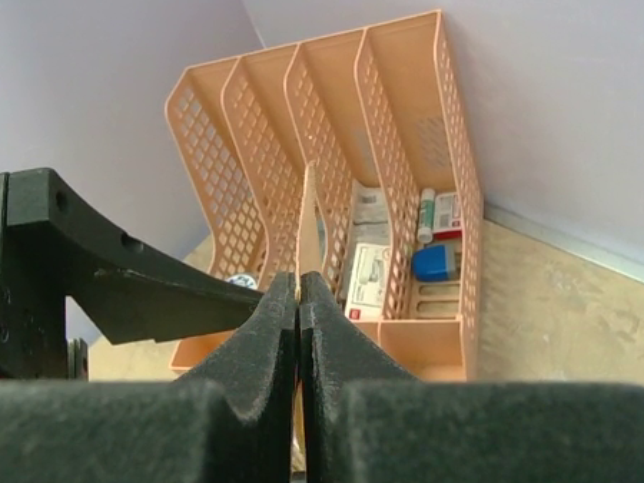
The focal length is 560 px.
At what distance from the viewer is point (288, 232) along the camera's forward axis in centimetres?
76.3

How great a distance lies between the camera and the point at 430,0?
0.59 m

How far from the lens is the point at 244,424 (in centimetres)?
4.5

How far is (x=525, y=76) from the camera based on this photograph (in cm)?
57.0

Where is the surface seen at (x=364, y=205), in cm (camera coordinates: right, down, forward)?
(5.7, -4.9, 77.4)

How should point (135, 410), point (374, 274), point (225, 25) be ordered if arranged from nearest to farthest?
point (135, 410) → point (374, 274) → point (225, 25)

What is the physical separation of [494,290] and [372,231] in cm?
17.3

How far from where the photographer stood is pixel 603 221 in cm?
63.8

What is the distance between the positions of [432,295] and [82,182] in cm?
50.5

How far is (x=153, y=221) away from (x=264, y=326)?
2.678 feet

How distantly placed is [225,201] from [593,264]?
461 mm

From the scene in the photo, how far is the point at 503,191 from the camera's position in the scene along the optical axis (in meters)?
0.73

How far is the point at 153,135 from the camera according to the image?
825mm

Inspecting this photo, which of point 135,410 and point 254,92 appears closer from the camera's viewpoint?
point 135,410

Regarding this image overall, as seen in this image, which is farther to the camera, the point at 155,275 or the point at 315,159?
the point at 315,159

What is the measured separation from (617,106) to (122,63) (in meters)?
0.61

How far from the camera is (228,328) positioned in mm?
238

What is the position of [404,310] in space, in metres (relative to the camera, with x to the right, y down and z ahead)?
(0.095, 0.079, 0.660)

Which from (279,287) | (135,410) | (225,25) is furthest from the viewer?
(225,25)

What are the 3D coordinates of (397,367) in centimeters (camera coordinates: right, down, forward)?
(1.1, 1.9, 8.4)

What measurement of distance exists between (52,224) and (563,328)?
566mm

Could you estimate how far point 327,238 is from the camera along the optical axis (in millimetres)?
687

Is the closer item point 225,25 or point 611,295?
point 611,295
